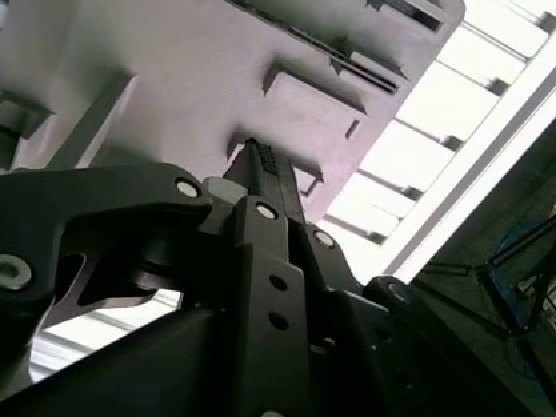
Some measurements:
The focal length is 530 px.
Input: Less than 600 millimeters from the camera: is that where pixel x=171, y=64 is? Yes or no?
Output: yes
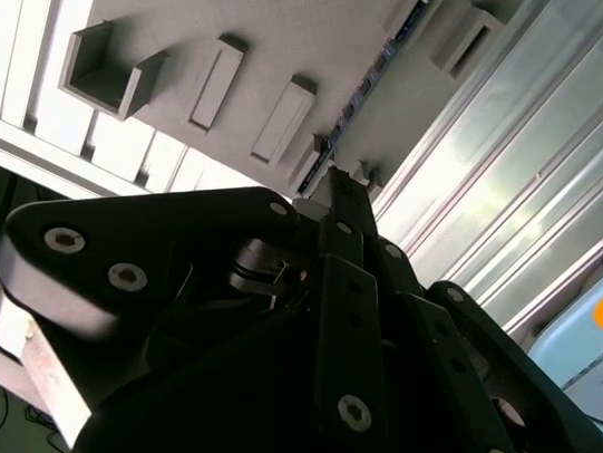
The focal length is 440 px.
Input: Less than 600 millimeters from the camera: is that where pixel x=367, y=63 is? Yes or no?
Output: yes
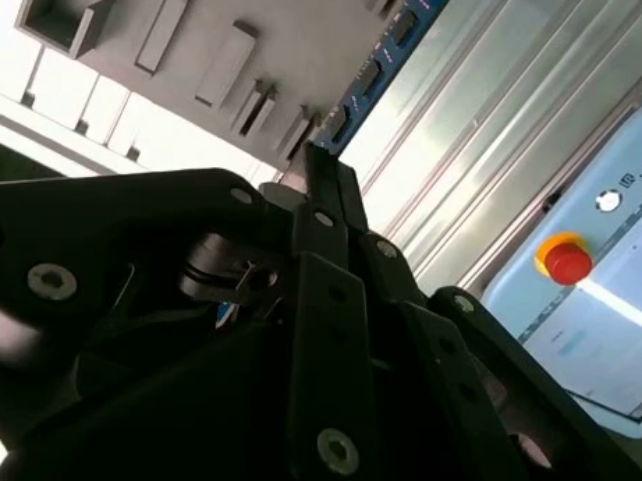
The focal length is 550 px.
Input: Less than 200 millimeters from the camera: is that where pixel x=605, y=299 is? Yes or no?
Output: no
